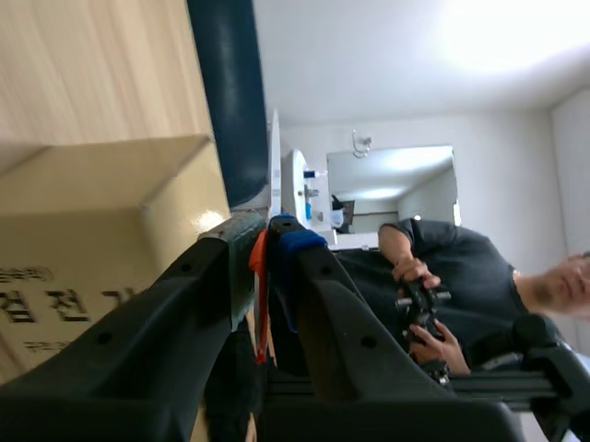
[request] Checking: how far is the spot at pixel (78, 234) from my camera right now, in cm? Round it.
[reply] 15 cm
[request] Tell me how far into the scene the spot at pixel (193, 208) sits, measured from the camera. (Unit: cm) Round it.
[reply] 20 cm
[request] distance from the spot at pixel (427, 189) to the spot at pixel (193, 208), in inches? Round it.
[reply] 119 in
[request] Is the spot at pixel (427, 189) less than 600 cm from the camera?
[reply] yep
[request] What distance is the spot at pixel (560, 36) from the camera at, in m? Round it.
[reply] 1.73 m
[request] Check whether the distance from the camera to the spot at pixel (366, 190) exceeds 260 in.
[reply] nope
